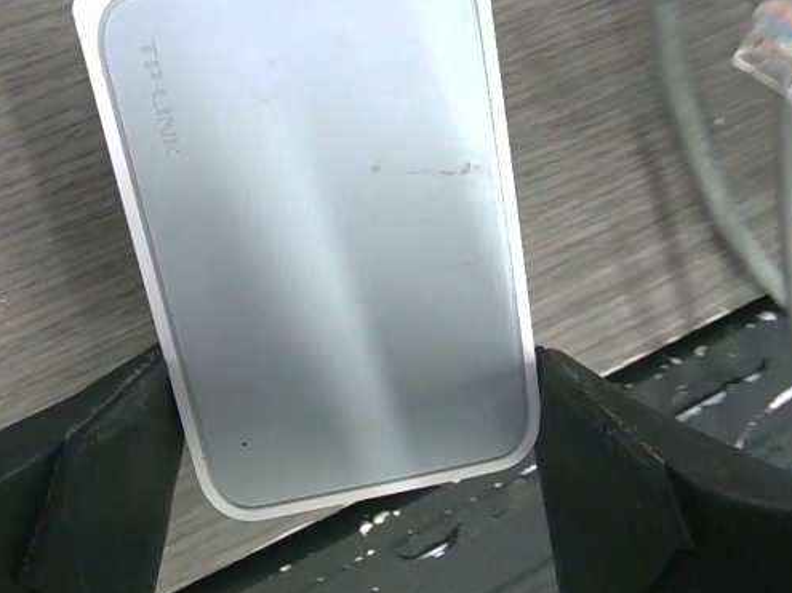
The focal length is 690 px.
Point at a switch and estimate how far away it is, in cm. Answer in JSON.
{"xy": [314, 214], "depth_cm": 12.3}
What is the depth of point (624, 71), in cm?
19.1
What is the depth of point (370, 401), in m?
0.13
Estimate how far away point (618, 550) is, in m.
0.09
